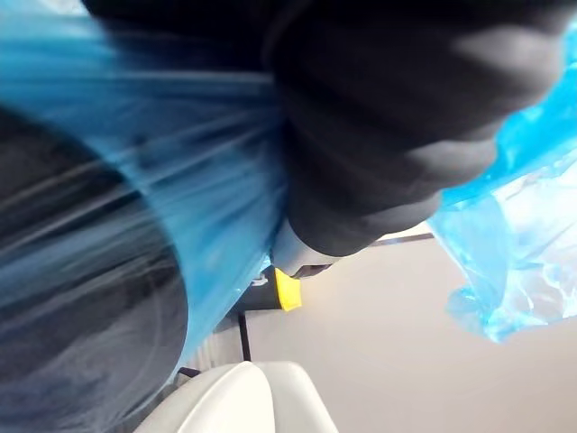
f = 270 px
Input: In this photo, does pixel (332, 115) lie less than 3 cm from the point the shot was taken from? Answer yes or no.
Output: No
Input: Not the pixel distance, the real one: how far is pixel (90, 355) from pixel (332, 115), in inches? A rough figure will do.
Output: 4 in
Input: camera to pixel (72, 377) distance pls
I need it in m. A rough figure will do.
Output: 0.09 m
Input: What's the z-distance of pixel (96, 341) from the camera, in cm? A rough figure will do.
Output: 9 cm
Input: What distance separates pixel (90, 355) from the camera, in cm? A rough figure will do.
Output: 9 cm
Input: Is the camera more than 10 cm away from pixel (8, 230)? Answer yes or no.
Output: No
